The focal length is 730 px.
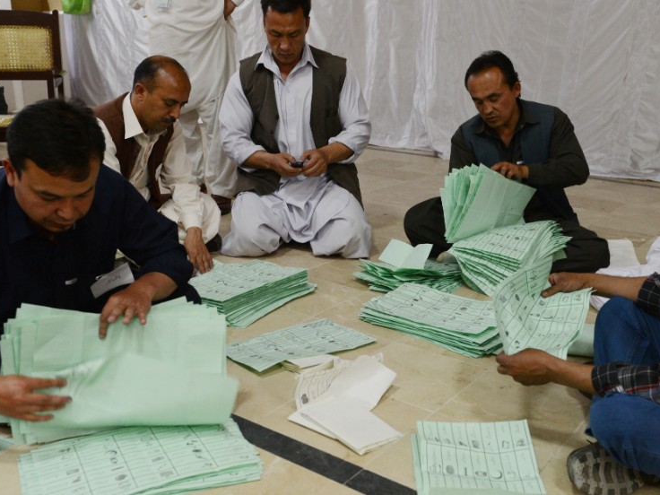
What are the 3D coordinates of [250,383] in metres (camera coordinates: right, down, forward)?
(-0.22, 0.37, 2.02)

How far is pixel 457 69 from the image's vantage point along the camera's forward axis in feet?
17.5

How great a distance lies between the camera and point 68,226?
1.59m

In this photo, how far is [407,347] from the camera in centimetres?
225

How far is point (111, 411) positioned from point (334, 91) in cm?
209

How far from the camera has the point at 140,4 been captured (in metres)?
4.52

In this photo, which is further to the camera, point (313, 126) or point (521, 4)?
point (521, 4)

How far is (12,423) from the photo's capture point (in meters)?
1.54

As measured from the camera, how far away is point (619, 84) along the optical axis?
4.61 metres

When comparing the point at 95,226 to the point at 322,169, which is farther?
the point at 322,169

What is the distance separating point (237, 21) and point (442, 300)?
4.03m

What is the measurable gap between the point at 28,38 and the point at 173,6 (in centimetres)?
88

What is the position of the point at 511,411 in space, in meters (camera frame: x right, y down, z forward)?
(0.47, 0.42, 1.88)

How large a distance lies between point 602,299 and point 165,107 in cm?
171

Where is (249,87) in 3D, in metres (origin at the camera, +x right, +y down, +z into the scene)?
(-0.36, -0.73, 3.31)

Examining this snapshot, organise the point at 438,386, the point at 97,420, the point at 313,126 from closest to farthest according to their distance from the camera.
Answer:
the point at 97,420, the point at 438,386, the point at 313,126

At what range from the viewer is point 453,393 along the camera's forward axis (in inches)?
77.6

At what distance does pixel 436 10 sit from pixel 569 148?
9.18ft

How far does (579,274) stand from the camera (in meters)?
2.04

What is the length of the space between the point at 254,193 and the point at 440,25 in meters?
2.67

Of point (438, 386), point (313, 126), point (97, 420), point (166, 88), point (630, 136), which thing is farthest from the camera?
point (630, 136)

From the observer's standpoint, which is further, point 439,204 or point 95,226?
point 439,204

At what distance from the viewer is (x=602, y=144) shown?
479 cm
